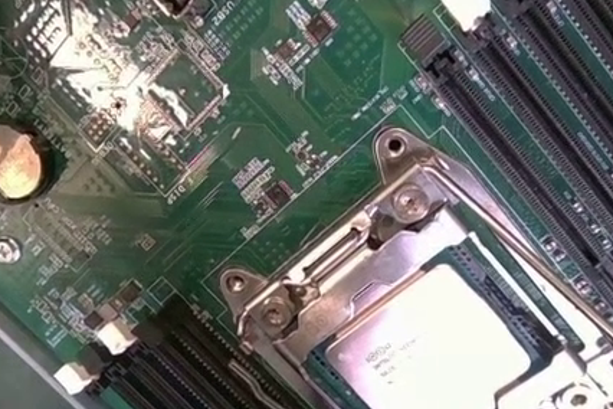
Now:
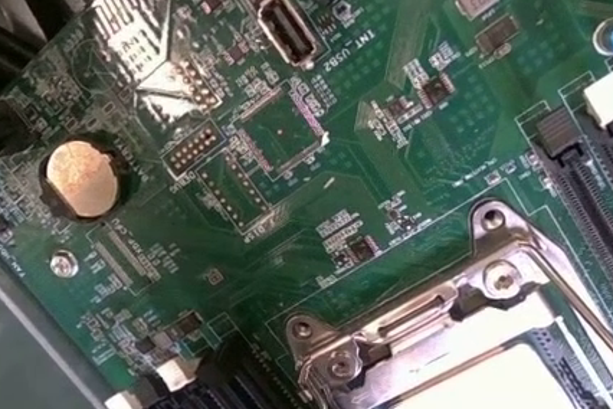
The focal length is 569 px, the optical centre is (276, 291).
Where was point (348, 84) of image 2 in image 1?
[238, 34]
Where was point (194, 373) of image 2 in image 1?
[133, 333]
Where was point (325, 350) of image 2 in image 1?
[259, 299]
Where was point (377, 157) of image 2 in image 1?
[277, 102]
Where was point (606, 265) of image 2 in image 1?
[510, 177]
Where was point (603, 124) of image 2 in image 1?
[466, 28]
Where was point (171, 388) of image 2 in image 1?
[114, 351]
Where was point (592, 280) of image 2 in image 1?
[501, 194]
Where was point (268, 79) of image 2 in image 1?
[164, 42]
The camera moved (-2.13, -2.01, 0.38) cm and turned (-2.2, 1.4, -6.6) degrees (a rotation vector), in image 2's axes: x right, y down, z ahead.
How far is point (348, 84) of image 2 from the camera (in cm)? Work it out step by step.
In image 1: (238, 34)
Lens distortion: small
With the camera's turn undone = (238, 34) rotated by (2.2, -1.4, 6.6) degrees = (255, 3)
Disparity in x = 255 − 348 = -93 px
Pixels from centre = 255 − 276 = -21 px
Depth = (focal length × move right − pixels from centre × move ahead) / disparity = (569 × (-2.13) − (-21) × 0.38) / (-93) = (-1211.97 − (-7.98)) / (-93) = -1203.99 / (-93) = 12.9 cm
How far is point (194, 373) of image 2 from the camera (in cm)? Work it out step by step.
In image 1: (133, 333)
Lens distortion: small
With the camera's turn undone = (133, 333) rotated by (2.2, -1.4, 6.6) degrees = (116, 294)
Disparity in y = 294 − 373 = -79 px
Pixels from centre = 294 − 291 = 3 px
Depth = (focal length × move down − pixels from centre × move ahead) / disparity = (569 × (-2.01) − 3 × 0.38) / (-79) = (-1143.69 − 1.14) / (-79) = -1144.83 / (-79) = 14.5 cm
